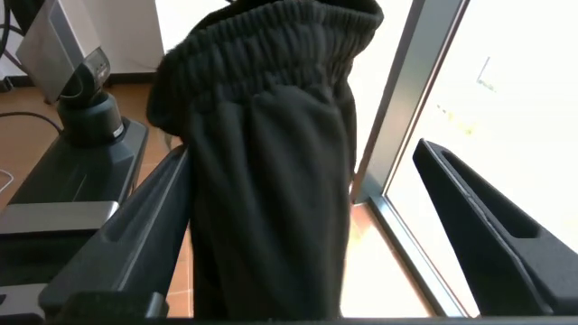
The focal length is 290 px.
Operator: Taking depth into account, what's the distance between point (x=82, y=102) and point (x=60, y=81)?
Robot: 4.5 centimeters.
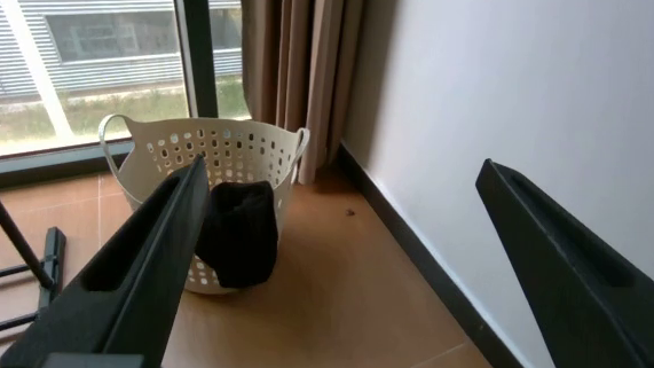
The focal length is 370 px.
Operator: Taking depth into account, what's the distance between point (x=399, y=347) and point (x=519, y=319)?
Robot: 28.0 centimeters.
